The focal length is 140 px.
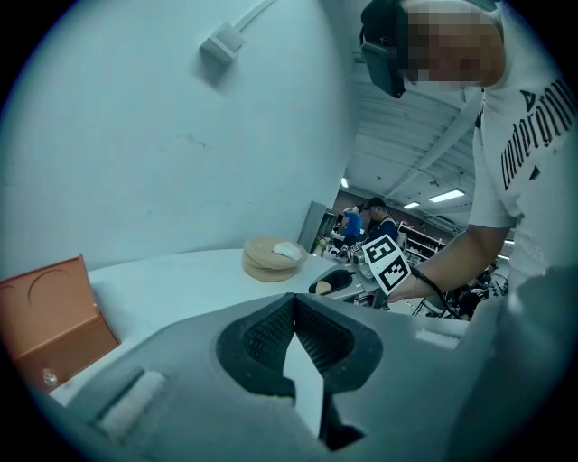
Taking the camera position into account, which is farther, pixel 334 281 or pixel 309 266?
pixel 309 266

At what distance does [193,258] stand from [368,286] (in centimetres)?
45.3

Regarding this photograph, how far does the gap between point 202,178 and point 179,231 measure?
16.6 cm

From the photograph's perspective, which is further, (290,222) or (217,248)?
(290,222)

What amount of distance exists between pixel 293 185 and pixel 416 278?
73.4 centimetres

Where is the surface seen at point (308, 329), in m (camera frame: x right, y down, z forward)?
(0.012, 0.072, 0.087)

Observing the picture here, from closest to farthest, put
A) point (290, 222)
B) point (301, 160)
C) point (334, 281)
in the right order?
point (334, 281) → point (301, 160) → point (290, 222)

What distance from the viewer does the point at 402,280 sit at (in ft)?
0.647

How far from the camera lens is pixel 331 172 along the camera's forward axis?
1.355 m

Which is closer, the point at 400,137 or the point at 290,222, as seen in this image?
the point at 290,222

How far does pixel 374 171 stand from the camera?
3175mm

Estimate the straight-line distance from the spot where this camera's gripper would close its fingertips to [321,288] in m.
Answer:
0.184

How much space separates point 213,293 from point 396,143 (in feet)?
9.982

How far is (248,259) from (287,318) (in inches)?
13.14

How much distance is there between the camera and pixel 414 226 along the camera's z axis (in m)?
3.857

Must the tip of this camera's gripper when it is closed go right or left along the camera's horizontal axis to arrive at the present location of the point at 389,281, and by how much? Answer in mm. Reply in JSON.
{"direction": "right", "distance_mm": 160}

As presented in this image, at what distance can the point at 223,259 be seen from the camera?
415mm

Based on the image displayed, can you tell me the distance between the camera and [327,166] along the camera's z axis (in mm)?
1169

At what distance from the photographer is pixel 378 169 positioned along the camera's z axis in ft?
9.745

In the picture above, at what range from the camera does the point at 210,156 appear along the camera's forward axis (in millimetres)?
328

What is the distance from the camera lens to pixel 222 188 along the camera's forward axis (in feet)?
1.331

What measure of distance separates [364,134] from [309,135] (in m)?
2.118

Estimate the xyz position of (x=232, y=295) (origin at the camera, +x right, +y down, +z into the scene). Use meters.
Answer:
(-0.140, 0.153, 0.290)

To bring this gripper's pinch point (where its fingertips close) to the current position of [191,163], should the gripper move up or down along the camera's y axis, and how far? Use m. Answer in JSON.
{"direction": "up", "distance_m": 0.228}

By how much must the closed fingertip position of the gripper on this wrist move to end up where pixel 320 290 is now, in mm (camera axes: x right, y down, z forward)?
(50, 70, 158)

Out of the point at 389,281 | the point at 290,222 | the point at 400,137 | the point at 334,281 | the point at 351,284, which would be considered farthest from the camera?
the point at 400,137

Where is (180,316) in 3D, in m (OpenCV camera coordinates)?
(-0.202, 0.155, 0.182)
